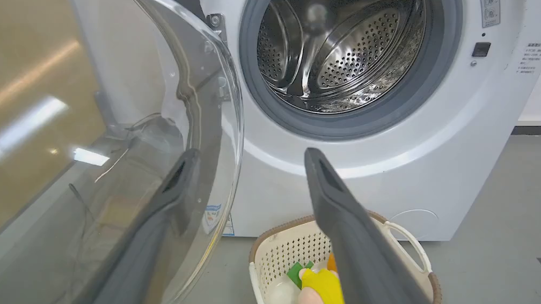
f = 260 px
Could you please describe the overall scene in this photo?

A white front-loading appliance with a metal drum stands on a grey floor, and its round transparent door is swung open to the left. A cream basket holding a few colourful items sits in front of it. Two dark gripper fingers reach into the view from the bottom.

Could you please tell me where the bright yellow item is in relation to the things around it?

The bright yellow item is in the cream basket.

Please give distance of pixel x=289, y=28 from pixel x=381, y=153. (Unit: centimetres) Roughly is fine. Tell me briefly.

The distance of pixel x=289, y=28 from pixel x=381, y=153 is about 45 cm.

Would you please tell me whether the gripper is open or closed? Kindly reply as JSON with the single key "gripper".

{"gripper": "open"}

